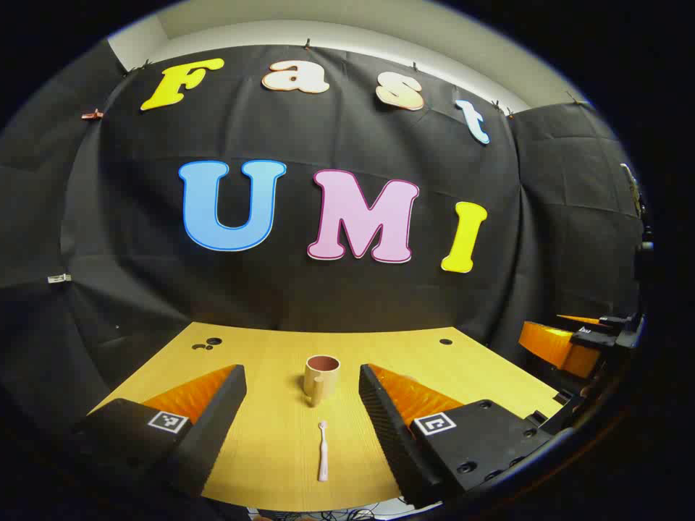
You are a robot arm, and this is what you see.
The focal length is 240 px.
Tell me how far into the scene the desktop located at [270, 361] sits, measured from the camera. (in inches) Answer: 22.0 in
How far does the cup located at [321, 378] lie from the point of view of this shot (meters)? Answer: 0.401 m
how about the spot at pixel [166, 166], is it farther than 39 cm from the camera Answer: yes
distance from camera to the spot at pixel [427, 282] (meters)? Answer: 0.837 m
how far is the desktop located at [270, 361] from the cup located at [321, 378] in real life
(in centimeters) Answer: 23.2 cm
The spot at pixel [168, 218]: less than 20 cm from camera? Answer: no
